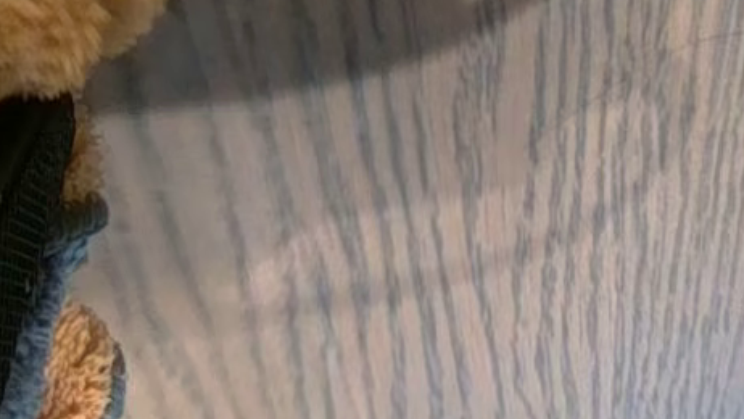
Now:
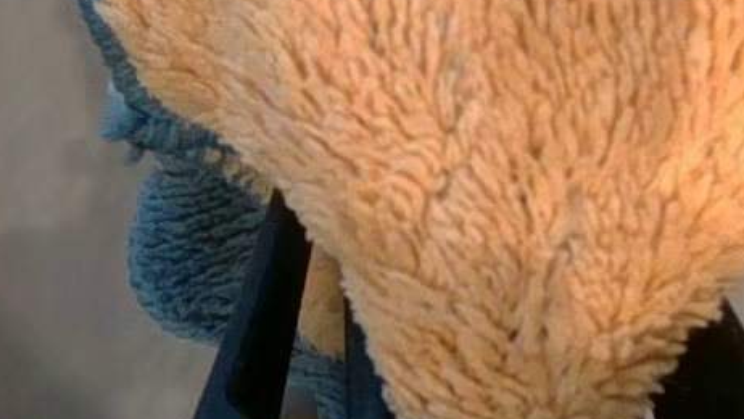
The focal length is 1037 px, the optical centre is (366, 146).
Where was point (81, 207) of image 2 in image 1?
out of view
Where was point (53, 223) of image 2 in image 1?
out of view
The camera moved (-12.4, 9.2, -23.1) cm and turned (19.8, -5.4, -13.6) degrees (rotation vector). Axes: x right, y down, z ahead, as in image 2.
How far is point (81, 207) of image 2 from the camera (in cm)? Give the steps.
Match in image 1: out of view, so can't triangulate
Depth by eye: about 38.6 cm
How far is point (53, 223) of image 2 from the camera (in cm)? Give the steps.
Match in image 1: out of view, so can't triangulate
Depth by eye: about 38.8 cm
